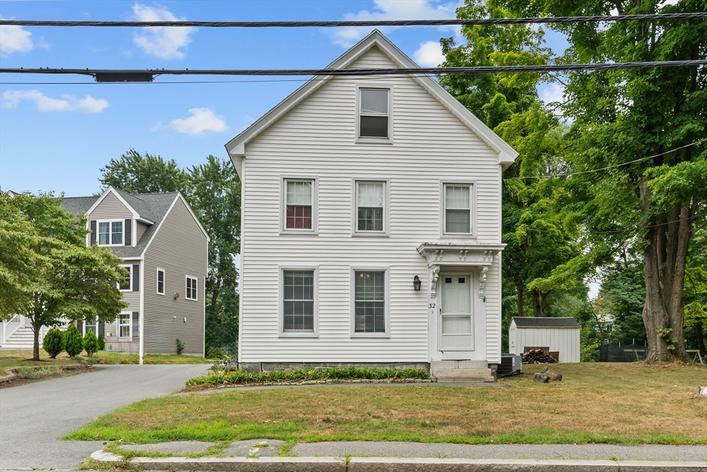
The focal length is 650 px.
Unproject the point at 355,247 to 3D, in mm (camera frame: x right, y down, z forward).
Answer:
(65, 296, 17547)

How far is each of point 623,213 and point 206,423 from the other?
17.3m

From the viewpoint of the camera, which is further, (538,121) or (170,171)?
(170,171)

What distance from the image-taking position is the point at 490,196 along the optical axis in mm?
17938

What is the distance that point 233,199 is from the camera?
5134cm

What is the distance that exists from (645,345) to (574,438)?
86.2 feet

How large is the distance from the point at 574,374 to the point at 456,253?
5.59 meters

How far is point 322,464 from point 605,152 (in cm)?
1814

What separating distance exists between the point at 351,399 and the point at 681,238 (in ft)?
49.8

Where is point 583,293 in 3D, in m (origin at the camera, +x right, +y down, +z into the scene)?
(14.82, 3.70, 42.28)

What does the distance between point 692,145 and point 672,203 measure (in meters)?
2.64

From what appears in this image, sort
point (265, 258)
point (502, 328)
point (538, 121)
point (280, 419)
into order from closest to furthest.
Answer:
point (280, 419) < point (265, 258) < point (538, 121) < point (502, 328)

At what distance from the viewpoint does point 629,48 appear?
68.4 ft

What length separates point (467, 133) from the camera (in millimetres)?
17984

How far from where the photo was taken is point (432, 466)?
288 inches

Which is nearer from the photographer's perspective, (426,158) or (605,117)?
(426,158)

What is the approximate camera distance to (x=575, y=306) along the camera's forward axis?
45.1 m

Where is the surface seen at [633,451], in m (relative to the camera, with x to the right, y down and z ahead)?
(3.46, 2.66, 8.09)

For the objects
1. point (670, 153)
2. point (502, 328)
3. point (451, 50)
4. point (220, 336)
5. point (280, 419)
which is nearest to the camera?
point (280, 419)

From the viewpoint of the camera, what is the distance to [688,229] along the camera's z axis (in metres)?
22.0

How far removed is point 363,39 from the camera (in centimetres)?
1772

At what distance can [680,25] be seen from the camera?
2009 cm

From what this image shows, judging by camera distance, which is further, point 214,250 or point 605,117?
point 214,250
